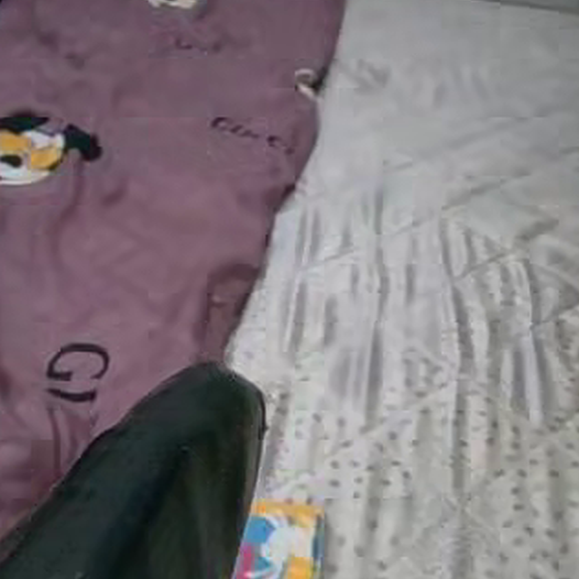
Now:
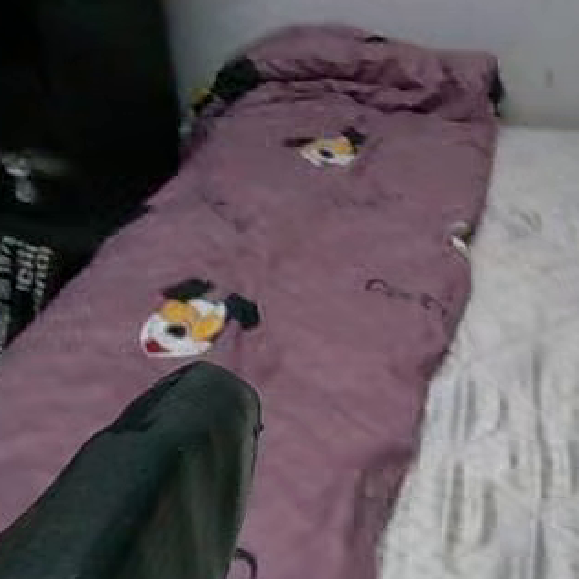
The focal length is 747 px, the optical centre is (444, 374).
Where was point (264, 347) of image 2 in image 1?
[107, 175]
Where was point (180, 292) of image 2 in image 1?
[12, 123]
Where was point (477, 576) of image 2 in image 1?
[318, 370]
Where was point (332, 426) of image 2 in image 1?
[179, 243]
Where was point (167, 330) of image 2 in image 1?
[1, 159]
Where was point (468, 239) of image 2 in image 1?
[315, 87]
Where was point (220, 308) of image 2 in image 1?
[58, 140]
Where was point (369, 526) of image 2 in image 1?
[217, 327]
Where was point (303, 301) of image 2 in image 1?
[146, 135]
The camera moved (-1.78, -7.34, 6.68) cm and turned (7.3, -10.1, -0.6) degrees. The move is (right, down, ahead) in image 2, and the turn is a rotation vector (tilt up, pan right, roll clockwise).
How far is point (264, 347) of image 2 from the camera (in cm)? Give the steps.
Same point in image 1: (107, 175)
Lens distortion: small
Corrected for the turn = (107, 175) rotated by (-7.3, 10.1, 0.6) degrees = (263, 280)
Disparity in y = 280 - 347 = -67 px
Pixels from centre = 280 - 374 = -94 px
Depth = (focal length * move down - pixels from centre * move ahead) / disparity = (747 * (-7.34) - (-94) * 6.68) / (-67) = (-5482.98 - (-627.92)) / (-67) = -4855.06 / (-67) = 72.5 cm
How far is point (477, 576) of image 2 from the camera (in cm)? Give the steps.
Same point in image 1: (318, 370)
Lens distortion: small
Corrected for the turn = (318, 370) rotated by (-7.3, 10.1, 0.6) degrees = (450, 465)
Disparity in y = 465 - 576 = -111 px
Pixels from centre = 465 - 374 = 91 px
Depth = (focal length * move down - pixels from centre * move ahead) / disparity = (747 * (-7.34) - 91 * 6.68) / (-111) = (-5482.98 - 607.88) / (-111) = -6090.86 / (-111) = 54.9 cm
